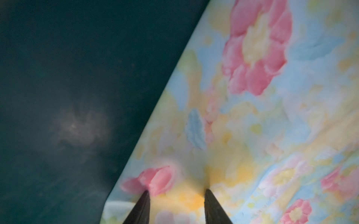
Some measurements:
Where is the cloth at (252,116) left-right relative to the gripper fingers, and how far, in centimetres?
right: 5.1

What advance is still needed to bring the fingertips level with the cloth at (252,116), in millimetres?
13

